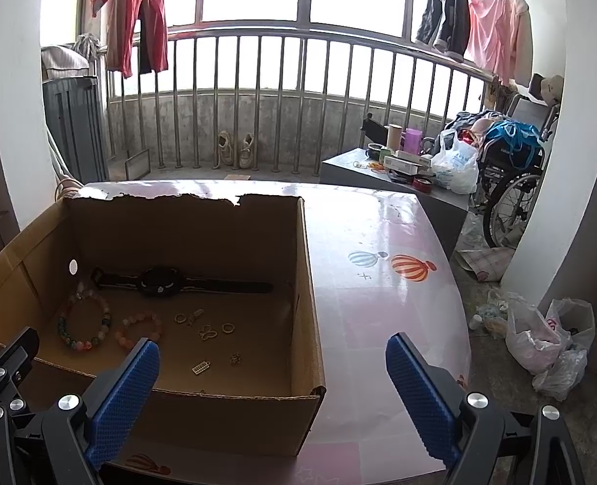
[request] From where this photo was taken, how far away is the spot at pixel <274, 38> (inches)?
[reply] 63 in
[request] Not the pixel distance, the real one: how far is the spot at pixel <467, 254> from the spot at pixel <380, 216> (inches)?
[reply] 40 in
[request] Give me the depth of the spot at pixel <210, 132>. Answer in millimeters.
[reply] 1952 mm
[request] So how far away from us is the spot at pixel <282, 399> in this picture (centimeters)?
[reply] 13 cm
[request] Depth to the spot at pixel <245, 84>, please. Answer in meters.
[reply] 1.77 m
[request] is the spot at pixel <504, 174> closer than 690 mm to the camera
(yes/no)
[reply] no
